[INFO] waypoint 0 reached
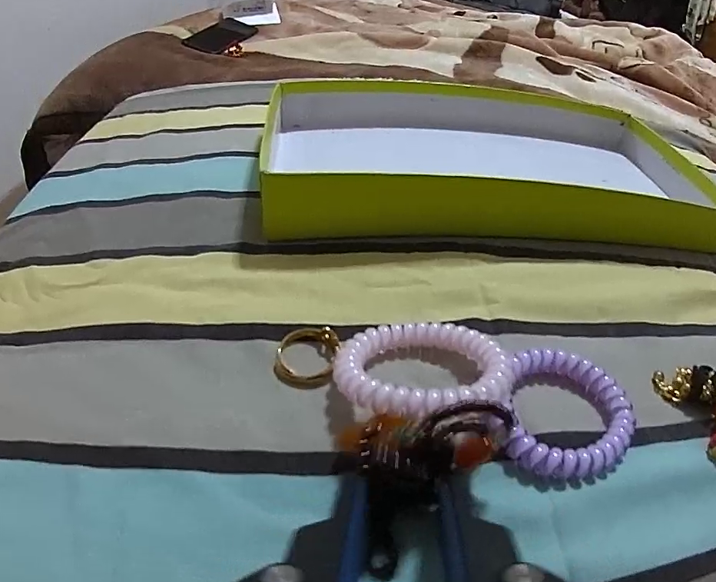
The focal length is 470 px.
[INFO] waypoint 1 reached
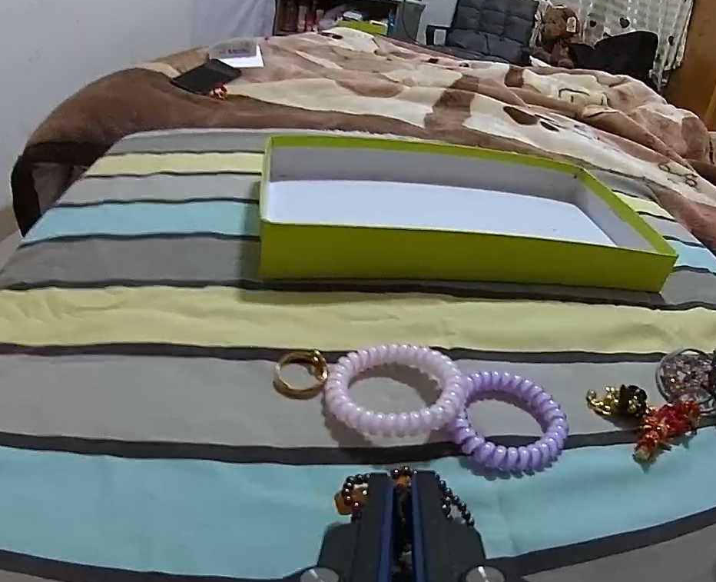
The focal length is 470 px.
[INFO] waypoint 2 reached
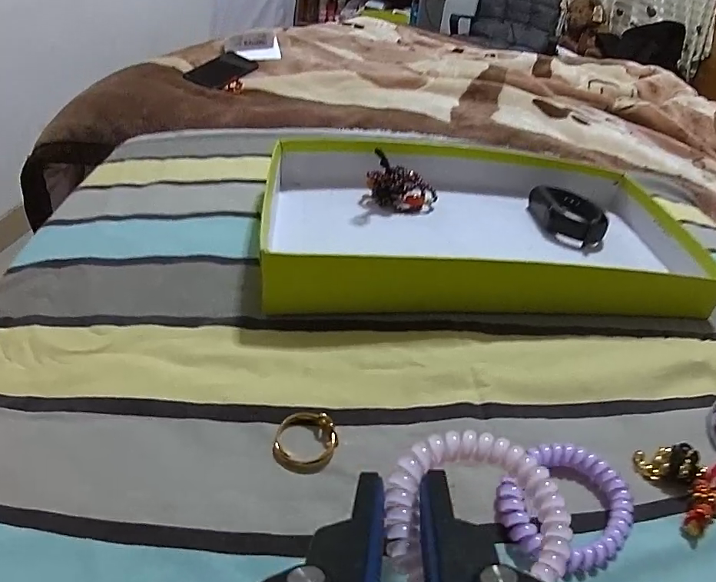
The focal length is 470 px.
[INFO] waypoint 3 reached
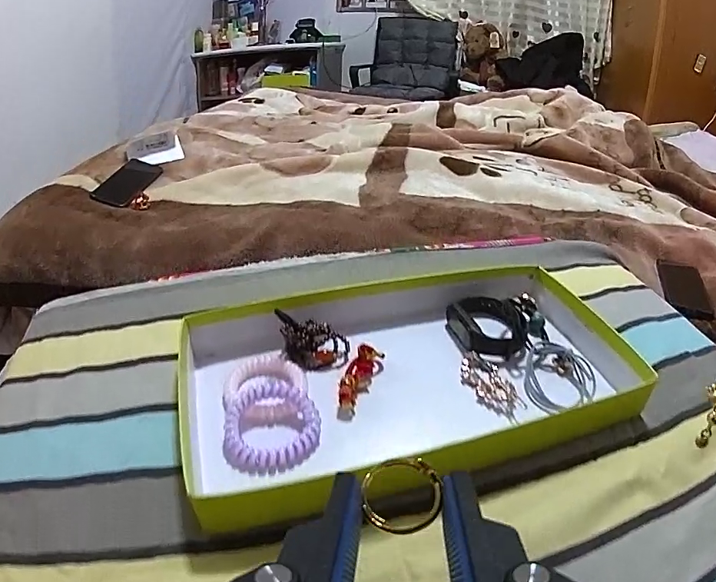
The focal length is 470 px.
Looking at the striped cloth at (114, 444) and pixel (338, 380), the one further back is pixel (338, 380).
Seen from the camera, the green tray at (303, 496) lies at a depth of 197 millimetres.
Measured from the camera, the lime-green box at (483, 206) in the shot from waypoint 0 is 205 millimetres away.
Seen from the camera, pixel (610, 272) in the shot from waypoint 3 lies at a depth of 432 millimetres.
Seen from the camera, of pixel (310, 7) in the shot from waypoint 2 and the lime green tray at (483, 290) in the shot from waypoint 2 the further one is pixel (310, 7) in the shot from waypoint 2.
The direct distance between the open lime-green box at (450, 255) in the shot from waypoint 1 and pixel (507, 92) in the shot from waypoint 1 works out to 977 millimetres.
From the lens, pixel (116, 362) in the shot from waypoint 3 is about 311 millimetres away.
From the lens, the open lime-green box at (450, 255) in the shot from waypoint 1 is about 252 millimetres away.
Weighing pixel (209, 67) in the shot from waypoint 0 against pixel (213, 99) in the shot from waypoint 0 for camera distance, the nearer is pixel (213, 99) in the shot from waypoint 0.
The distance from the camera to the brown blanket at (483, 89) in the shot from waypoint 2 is 862 millimetres.
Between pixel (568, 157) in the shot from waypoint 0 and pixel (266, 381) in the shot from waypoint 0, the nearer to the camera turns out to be pixel (266, 381) in the shot from waypoint 0.
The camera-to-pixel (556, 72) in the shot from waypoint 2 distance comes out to 1156 millimetres.
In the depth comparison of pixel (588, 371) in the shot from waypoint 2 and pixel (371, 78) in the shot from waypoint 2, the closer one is pixel (588, 371) in the shot from waypoint 2.
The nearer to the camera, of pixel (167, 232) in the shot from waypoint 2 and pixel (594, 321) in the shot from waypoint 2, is pixel (594, 321) in the shot from waypoint 2.
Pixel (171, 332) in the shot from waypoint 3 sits 340 millimetres from the camera.
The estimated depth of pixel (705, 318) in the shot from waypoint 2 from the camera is 246 millimetres.
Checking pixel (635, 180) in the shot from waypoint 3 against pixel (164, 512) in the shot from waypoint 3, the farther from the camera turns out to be pixel (635, 180) in the shot from waypoint 3.
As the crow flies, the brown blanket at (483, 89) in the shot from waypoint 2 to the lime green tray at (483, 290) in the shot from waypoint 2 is 784 millimetres.
